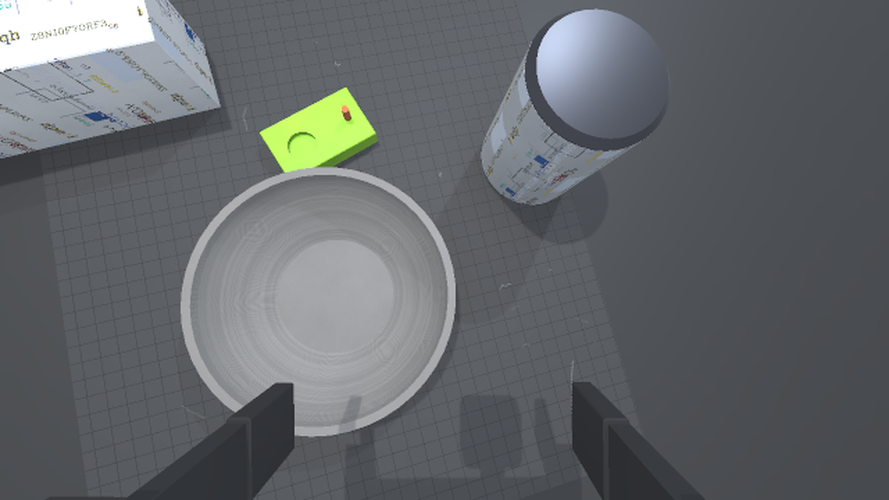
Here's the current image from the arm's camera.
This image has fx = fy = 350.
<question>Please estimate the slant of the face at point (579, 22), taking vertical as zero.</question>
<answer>About 90°.</answer>
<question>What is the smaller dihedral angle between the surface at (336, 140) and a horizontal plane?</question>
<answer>About 0°.</answer>
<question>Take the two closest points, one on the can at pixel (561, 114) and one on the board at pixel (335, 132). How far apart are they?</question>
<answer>About 7.9cm.</answer>
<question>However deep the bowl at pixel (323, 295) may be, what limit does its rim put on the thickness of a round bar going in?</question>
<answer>About 14.8cm.</answer>
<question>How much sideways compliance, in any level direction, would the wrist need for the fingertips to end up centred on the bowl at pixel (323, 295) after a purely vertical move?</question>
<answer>About 7.4cm.</answer>
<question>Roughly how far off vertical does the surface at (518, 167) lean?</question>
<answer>About 0°.</answer>
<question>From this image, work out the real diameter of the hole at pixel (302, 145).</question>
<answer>About 2.0cm.</answer>
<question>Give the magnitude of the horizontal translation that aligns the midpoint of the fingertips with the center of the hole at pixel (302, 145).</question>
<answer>About 17.0cm.</answer>
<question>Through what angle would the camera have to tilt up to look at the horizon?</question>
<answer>About 81°.</answer>
